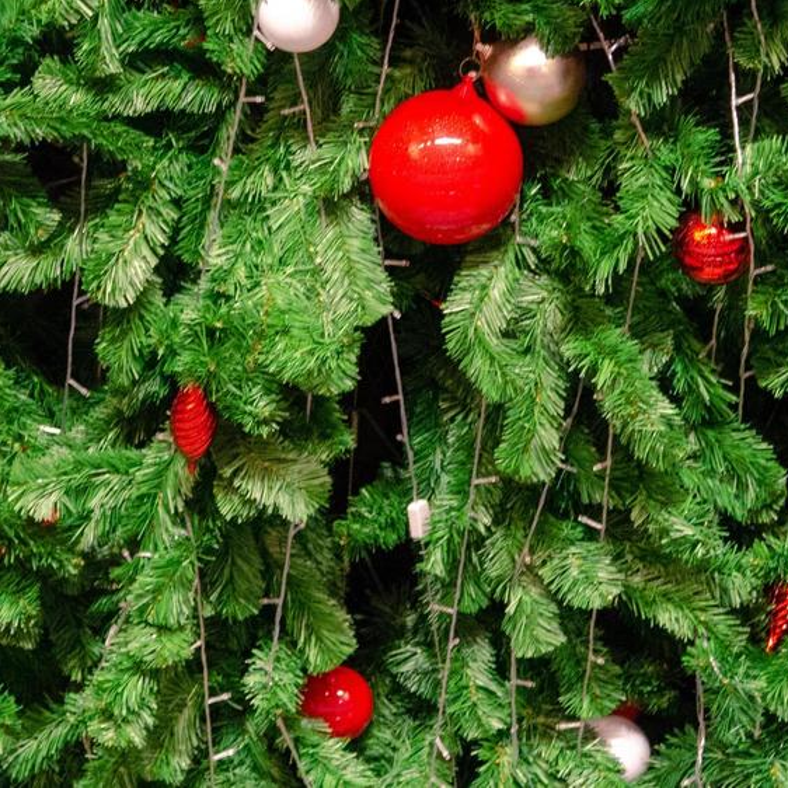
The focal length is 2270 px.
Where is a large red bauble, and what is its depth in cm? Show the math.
Pixel: (446, 166)
Opposite edges: (443, 89), (447, 243)
Apparent size = sqrt((447 - 443)**2 + (243 - 89)**2) = 154 px
Actual size ~ 15.0 cm
Depth = focal length * actual size / apparent size = 2270 * 15.0 / 154 = 221.1 cm
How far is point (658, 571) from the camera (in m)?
2.354
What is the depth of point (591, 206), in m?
2.307
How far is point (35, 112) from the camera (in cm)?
230.7
